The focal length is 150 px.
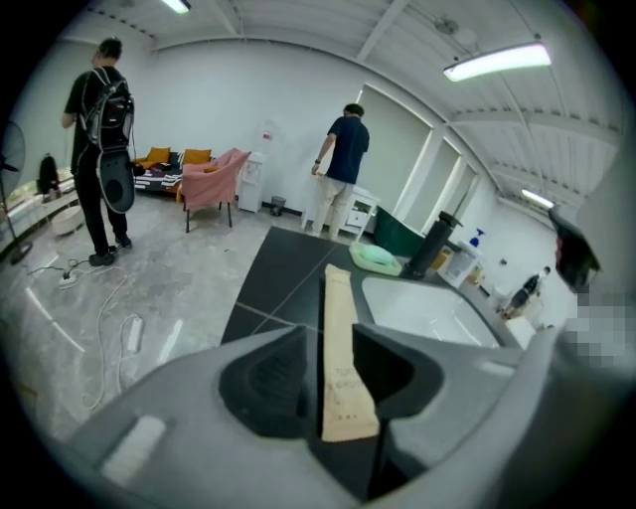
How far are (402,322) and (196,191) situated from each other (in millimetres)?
1704

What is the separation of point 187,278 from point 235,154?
1.444 metres

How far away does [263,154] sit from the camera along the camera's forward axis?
5.428ft

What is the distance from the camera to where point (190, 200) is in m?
1.095

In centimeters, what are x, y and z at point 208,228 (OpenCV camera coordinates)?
(-119.6, -25.8, 132.9)

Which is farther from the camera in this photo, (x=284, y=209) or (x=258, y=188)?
(x=284, y=209)

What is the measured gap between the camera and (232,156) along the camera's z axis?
1406 mm

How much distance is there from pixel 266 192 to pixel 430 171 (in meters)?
3.034

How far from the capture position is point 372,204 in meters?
2.051

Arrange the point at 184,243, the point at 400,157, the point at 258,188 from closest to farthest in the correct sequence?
the point at 184,243 → the point at 258,188 → the point at 400,157

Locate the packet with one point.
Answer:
[340, 349]

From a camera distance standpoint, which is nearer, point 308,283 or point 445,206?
point 308,283

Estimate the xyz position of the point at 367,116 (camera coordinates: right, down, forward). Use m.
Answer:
(0.668, -2.075, 1.769)

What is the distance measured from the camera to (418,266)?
1.241ft

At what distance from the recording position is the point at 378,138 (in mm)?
1982

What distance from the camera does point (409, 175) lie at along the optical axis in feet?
7.789

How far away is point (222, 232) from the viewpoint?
1.365 m

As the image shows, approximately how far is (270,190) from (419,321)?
2.440 m
